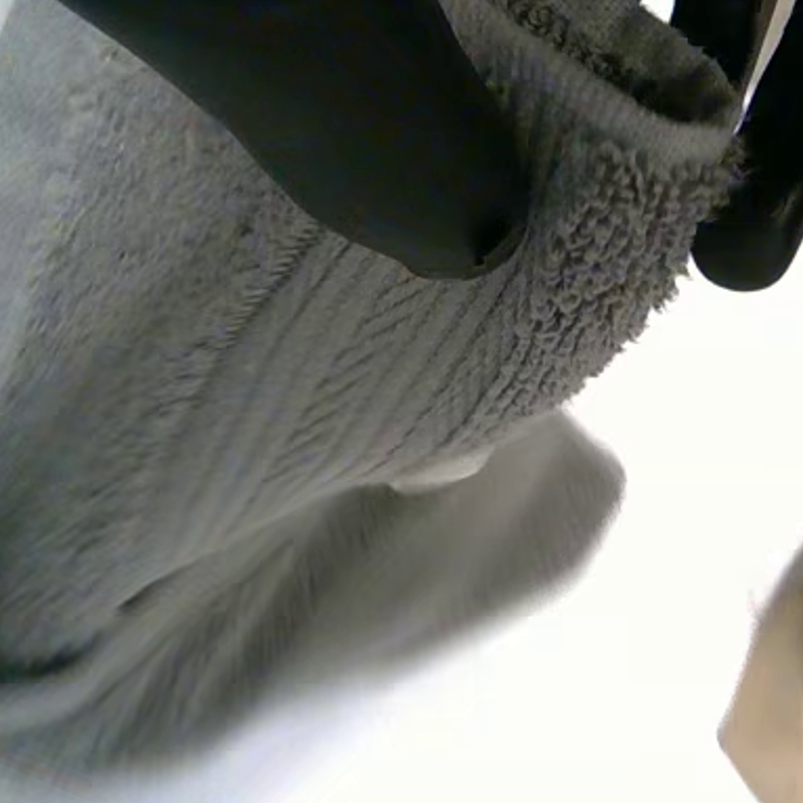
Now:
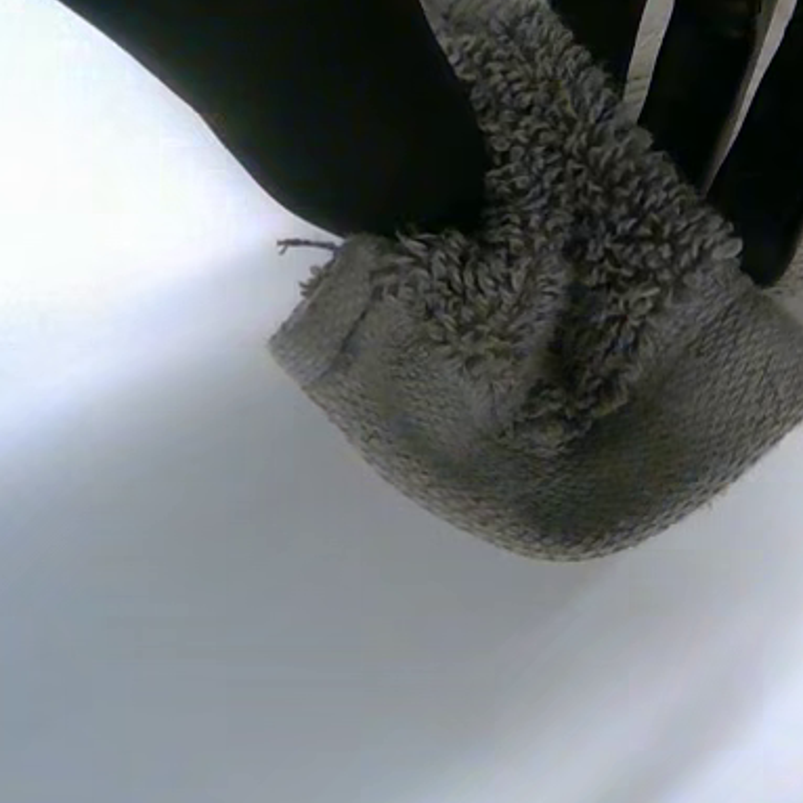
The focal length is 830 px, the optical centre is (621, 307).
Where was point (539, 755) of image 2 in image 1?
[383, 698]
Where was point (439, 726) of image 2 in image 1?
[329, 676]
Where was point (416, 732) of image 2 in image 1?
[316, 678]
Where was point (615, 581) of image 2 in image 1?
[432, 603]
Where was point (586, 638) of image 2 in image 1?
[413, 634]
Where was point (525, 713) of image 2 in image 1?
[376, 674]
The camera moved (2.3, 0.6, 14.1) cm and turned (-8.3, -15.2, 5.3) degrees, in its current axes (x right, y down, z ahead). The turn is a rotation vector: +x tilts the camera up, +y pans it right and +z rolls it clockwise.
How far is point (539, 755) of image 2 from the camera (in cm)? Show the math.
Same point in image 1: (383, 698)
Lens distortion: small
Without the rotation = (383, 698) rotated by (8.3, 15.2, -5.3) degrees = (644, 558)
Parallax in y = 558 - 755 = -197 px
Pixels from centre = 558 - 307 = 251 px
Depth = (focal length · move down - pixels from centre · move ahead) / parallax = (830 · 0.6 - 251 · 14.1) / (-197) = (498 - 3539.1) / (-197) = -3041.1 / (-197) = 15.4 cm
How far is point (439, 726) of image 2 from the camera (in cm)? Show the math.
Same point in image 1: (329, 676)
Lens distortion: small
Without the rotation = (329, 676) rotated by (8.3, 15.2, -5.3) degrees = (595, 539)
Parallax in y = 539 - 726 = -187 px
Pixels from centre = 539 - 307 = 232 px
Depth = (focal length · move down - pixels from centre · move ahead) / parallax = (830 · 0.6 - 232 · 14.1) / (-187) = (498 - 3271.2) / (-187) = -2773.2 / (-187) = 14.8 cm
